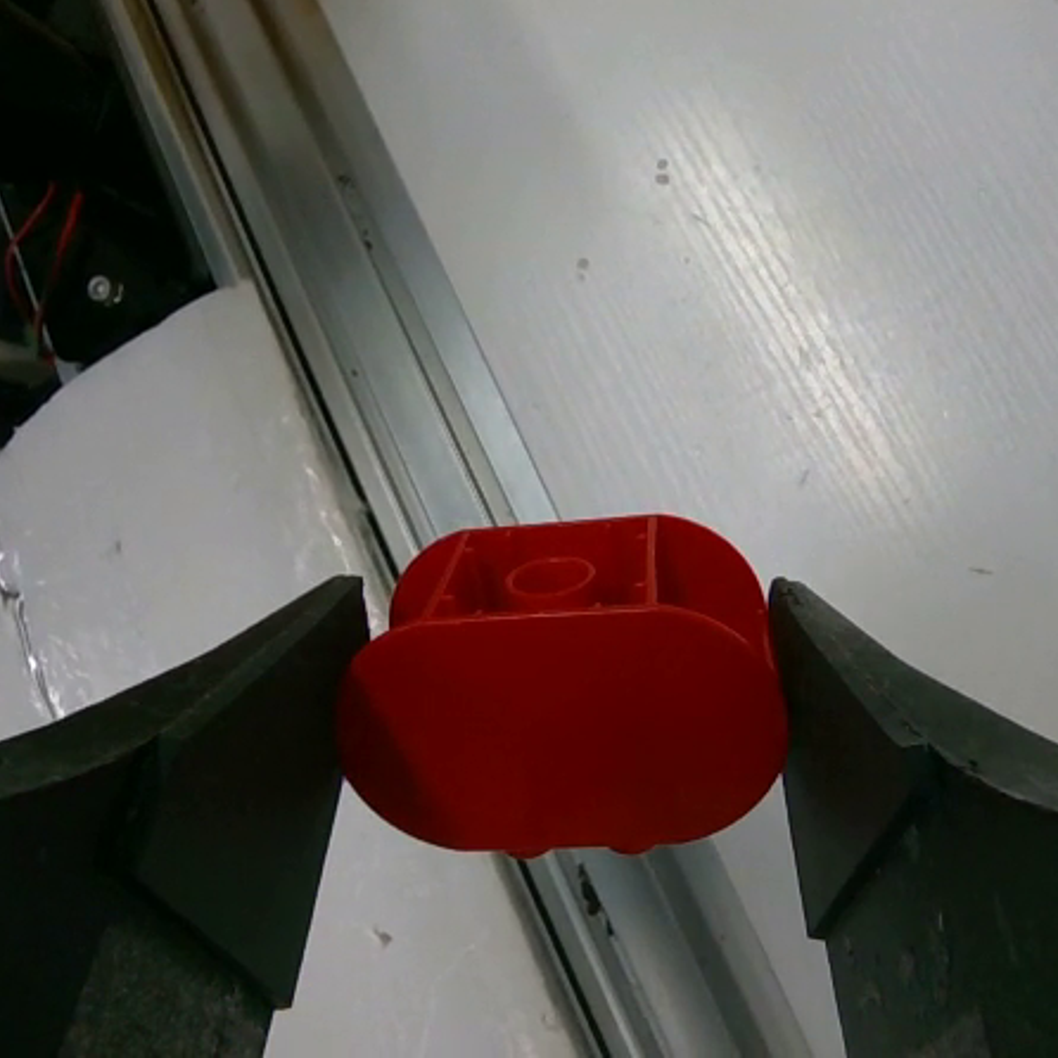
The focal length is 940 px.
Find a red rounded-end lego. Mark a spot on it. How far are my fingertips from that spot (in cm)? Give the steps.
Where the fingertips would meet: at (562, 601), depth ≈ 14.9 cm
Red rounded-end lego: at (565, 689), depth ≈ 12.1 cm
Ahead = object depth - fingertip depth = 12.1 - 14.9 = -2.8 cm
Right of the fingertips ≈ 0.1 cm
Down from the fingertips ≈ 0.8 cm
Straight-line distance = √(ahead² + right² + down²) = √((-2.8)² + 0.1² + 0.8²) = 2.9 cm
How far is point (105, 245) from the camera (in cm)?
36.2
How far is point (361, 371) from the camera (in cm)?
34.8
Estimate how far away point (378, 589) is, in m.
0.323
